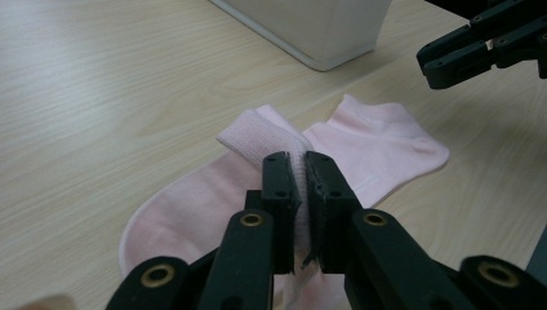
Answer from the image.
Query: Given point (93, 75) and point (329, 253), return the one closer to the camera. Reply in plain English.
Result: Point (329, 253) is closest.
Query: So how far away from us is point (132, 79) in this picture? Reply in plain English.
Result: Close to 25.2 cm.
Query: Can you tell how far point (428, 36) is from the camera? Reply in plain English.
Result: Its depth is about 38.1 cm.
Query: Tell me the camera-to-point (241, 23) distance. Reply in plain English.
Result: It's 34.4 cm away.
